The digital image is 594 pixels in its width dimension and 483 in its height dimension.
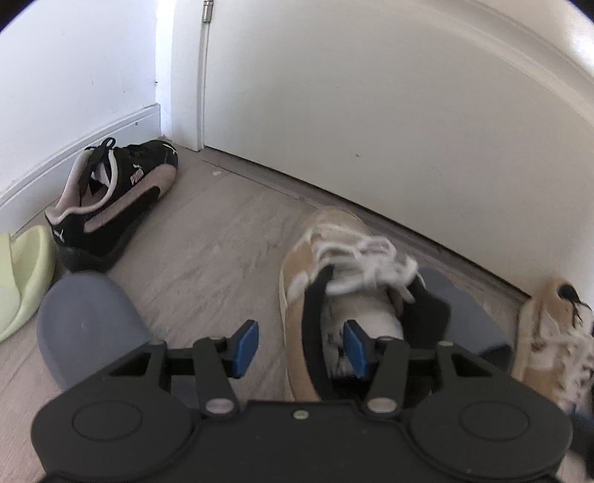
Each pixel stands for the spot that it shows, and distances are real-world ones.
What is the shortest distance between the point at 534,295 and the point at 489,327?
0.694 feet

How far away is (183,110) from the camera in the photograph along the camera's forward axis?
352 millimetres

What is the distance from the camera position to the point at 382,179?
30.5 centimetres

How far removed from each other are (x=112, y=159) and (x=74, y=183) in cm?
4.7

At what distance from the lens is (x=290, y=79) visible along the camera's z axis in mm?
270

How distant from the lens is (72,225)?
0.17 metres

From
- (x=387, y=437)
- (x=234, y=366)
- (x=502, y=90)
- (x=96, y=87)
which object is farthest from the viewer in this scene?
(x=96, y=87)

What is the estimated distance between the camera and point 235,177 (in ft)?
1.20

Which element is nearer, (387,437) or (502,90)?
(387,437)

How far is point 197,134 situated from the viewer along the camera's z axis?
1.217 feet

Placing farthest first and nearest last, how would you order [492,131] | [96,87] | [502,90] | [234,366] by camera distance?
[96,87]
[492,131]
[502,90]
[234,366]

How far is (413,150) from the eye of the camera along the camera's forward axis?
0.873 feet

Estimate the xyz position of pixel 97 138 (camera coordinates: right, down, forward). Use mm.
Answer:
(-303, -173, 294)

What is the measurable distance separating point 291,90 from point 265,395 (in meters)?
0.31

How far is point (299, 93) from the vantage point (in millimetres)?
278

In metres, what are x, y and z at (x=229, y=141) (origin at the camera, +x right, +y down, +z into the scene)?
(-0.107, -0.165, 0.363)

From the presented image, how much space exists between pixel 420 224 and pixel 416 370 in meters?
0.27

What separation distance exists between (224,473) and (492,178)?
322mm

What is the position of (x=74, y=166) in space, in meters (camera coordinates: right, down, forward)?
(-0.232, -0.091, 0.196)

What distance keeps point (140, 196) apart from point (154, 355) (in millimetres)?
234

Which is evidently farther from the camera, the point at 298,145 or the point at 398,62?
the point at 298,145

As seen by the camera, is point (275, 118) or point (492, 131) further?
point (275, 118)

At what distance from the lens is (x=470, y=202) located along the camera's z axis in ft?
0.88
